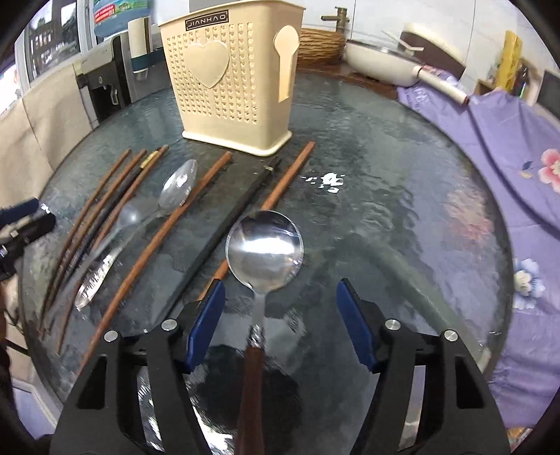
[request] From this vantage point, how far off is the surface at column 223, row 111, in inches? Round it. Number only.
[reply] 8
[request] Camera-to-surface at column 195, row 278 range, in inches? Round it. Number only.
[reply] 5
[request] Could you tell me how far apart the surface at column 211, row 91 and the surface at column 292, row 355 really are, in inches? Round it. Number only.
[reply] 9
